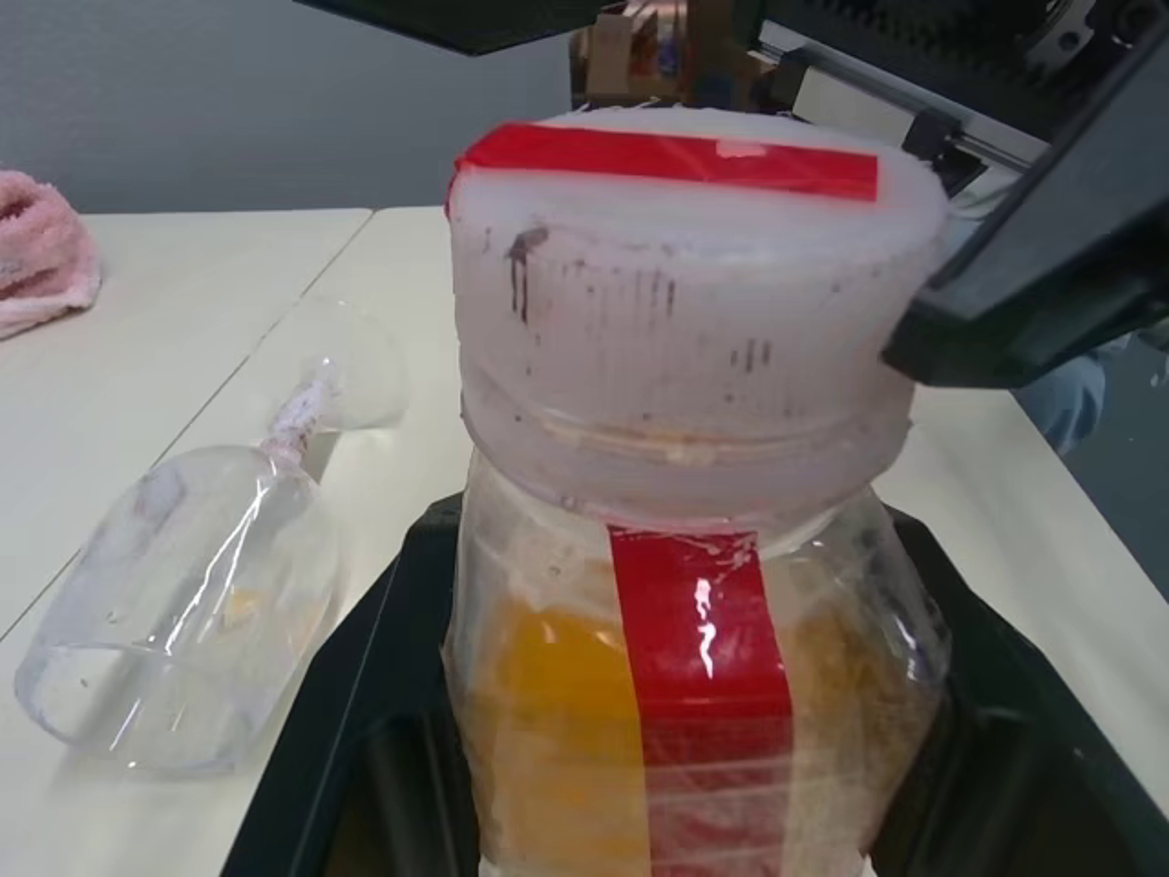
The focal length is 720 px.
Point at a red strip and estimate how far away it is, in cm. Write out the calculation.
Position in the image: (716, 594)
Endpoints: (639, 709), (788, 690)
Apparent size = sqrt((788 - 639)^2 + (709 - 690)^2) = 150 px
True size ≈ 1.2 cm
Distance from the camera = focal length * true size / apparent size = 720 * 1.2 / 150 = 5.8 cm
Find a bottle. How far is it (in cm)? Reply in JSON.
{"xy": [660, 667], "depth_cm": 5.7}
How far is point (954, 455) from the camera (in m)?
0.315
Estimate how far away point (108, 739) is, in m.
0.191
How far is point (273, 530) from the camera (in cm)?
21.7
